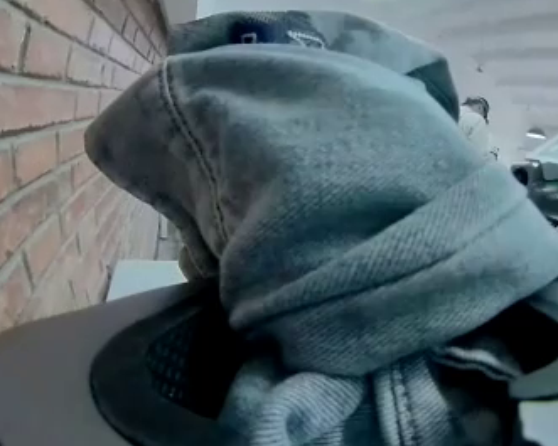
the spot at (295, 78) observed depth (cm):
7.6
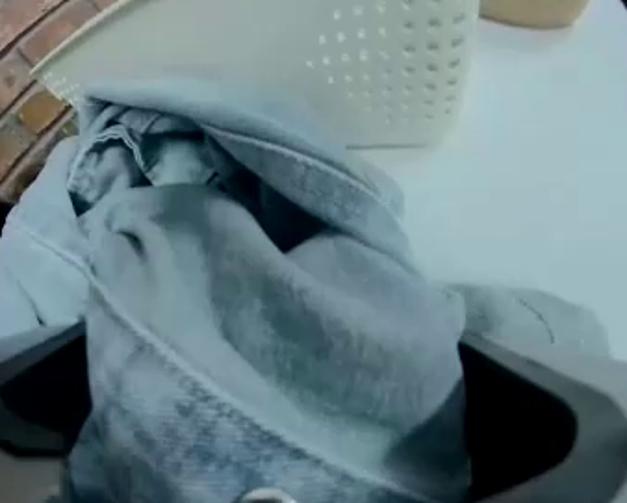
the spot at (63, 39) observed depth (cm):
20.7
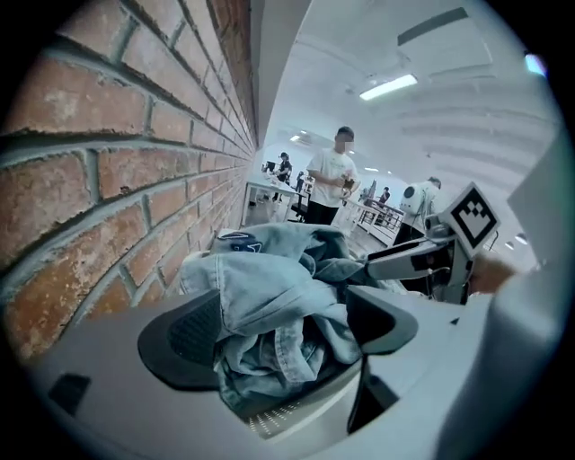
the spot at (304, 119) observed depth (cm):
252.0
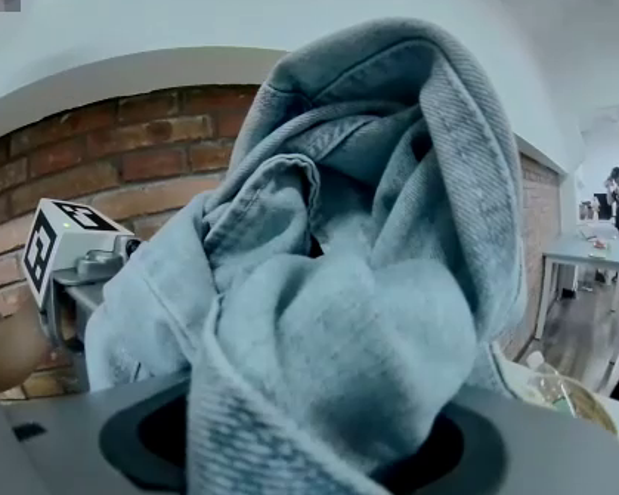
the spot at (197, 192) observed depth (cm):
35.4
